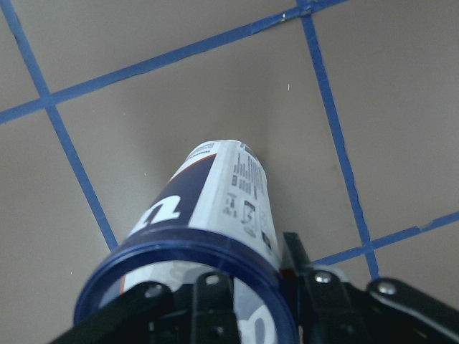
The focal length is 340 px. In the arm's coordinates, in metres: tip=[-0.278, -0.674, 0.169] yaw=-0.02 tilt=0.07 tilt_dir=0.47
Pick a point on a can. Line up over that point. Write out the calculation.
Can: at (209, 220)
Spot straight below the gripper: (259, 252)
Error right in the image ≈ -0.022 m
Error up in the image ≈ 0.023 m
Image right, in the arm's axes = (cos(yaw), sin(yaw)) = (cos(-0.02), sin(-0.02)) = (1.000, -0.020)
Image up, in the arm's axes = (-sin(yaw), cos(yaw)) = (0.020, 1.000)
Move = error right · image right + error up · image up = -0.022 · (1.000, -0.020) + 0.023 · (0.020, 1.000) = (-0.022, 0.023) m
Target = tip + move = (-0.278, -0.674) + (-0.022, 0.023) = (-0.300, -0.651) m
Distance to move = √((-0.022)² + 0.023²) = 0.032 m
Lined up before the move (within 0.02 m)? 0.032 ≥ 0.02, so no
